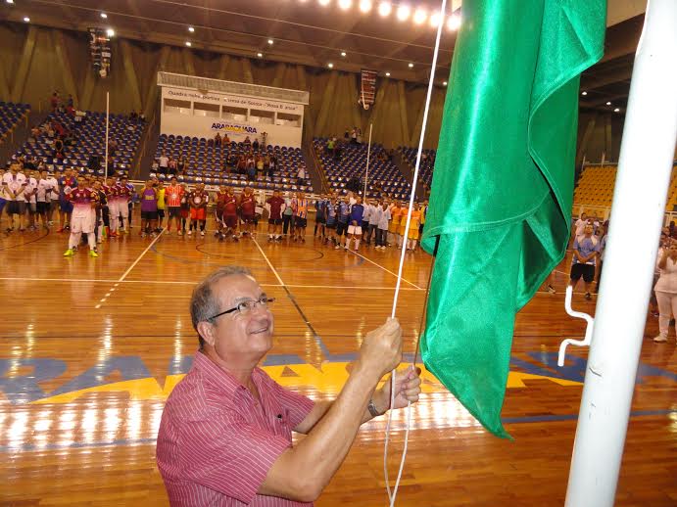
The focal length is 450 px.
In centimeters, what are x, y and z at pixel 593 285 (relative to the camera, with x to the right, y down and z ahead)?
(588, 74, 1048)

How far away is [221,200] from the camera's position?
12.6 m

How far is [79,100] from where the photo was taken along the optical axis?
75.8 ft

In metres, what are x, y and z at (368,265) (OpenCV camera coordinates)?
(0.70, 0.28, 10.45)

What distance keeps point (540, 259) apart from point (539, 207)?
0.16 m

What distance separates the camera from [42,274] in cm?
716

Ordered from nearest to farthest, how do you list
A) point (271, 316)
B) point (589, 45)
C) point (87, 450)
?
1. point (589, 45)
2. point (271, 316)
3. point (87, 450)

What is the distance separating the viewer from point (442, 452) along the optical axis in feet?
10.4

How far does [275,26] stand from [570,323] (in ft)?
57.6

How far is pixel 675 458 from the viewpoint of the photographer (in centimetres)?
333

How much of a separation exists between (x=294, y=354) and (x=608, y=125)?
2917cm

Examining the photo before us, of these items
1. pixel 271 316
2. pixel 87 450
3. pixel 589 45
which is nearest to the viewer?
pixel 589 45

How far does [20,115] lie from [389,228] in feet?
57.4

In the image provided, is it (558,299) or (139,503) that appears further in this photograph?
(558,299)

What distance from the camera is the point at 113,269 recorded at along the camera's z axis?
791 centimetres

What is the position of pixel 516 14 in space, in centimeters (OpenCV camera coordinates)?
(38, -51, 96)

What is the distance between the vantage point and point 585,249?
25.8ft

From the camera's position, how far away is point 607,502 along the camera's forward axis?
0.91 metres

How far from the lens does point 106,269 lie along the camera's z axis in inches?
310

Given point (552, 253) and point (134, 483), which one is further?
point (134, 483)

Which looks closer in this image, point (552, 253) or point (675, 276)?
point (552, 253)

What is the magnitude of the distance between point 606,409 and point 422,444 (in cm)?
259

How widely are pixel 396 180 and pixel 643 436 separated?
19524 millimetres
